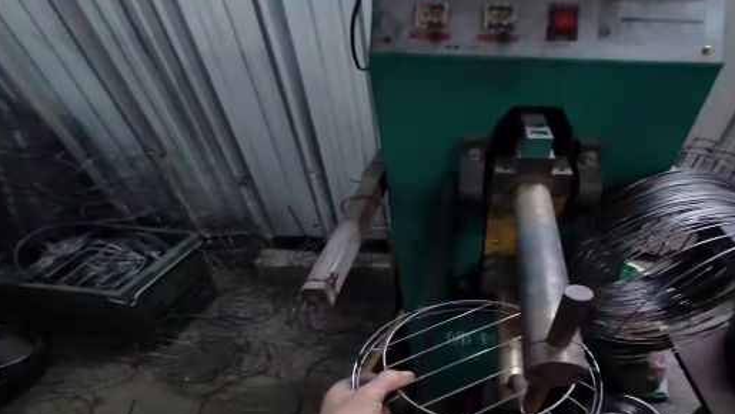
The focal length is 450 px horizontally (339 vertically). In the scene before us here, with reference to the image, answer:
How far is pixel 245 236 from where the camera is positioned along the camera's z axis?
163.1 cm

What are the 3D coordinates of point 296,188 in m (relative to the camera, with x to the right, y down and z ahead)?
(-0.195, -0.055, 1.450)

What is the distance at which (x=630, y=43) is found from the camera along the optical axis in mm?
482

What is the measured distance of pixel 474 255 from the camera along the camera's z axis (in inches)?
26.31

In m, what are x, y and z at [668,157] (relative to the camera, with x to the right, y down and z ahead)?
(0.359, -0.082, 0.530)

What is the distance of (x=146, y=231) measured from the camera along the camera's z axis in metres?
1.48

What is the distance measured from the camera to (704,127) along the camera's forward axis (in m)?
1.12

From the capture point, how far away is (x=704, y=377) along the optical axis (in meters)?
0.55

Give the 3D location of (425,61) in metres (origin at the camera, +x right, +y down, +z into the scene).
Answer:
(0.065, -0.186, 0.528)

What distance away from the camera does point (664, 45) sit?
1.556 ft

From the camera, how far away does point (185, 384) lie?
4.103 ft

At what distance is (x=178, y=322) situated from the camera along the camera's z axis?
4.595 feet
